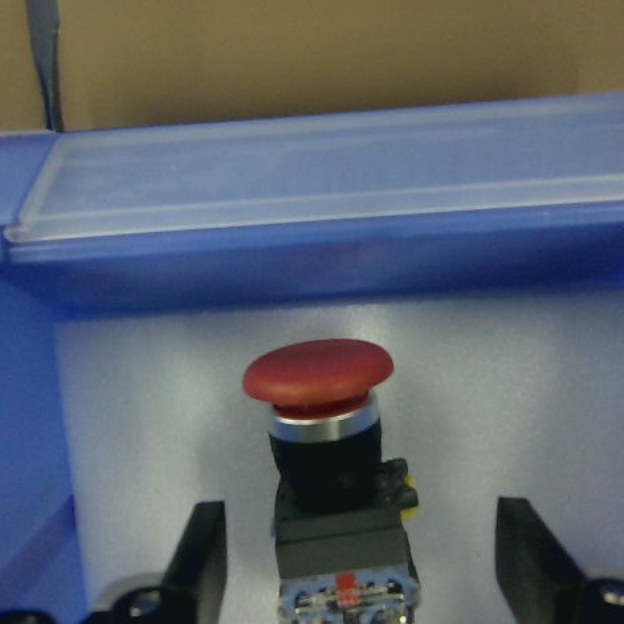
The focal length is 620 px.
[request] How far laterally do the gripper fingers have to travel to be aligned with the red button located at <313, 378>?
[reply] left 1.2 centimeters
